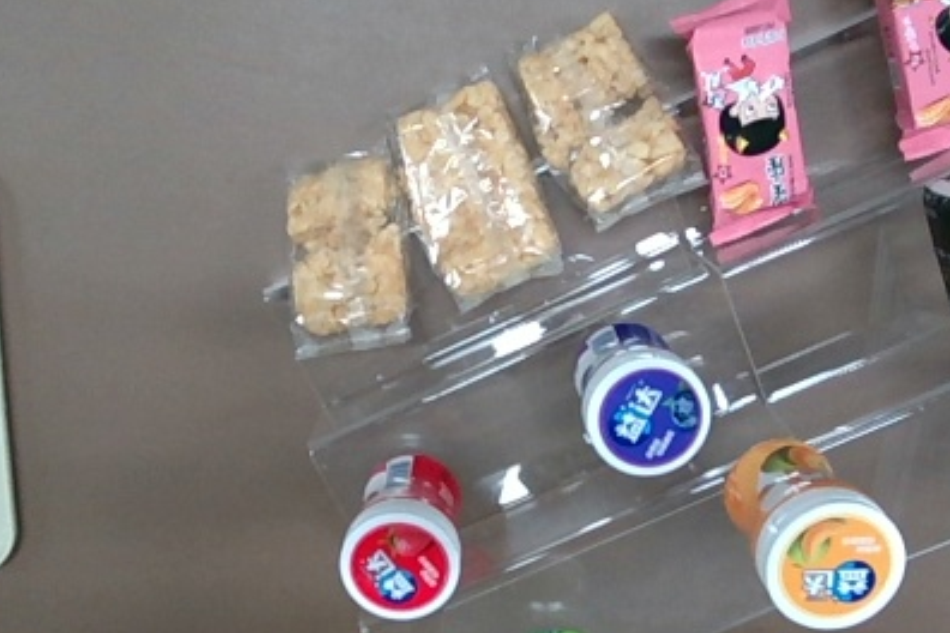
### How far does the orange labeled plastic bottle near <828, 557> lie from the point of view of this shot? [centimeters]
35.7cm

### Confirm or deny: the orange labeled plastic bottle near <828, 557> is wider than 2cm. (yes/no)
Yes

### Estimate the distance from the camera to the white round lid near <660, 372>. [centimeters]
40.0cm

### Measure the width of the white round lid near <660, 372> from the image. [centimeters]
6.0cm

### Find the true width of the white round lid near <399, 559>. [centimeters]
5.4cm

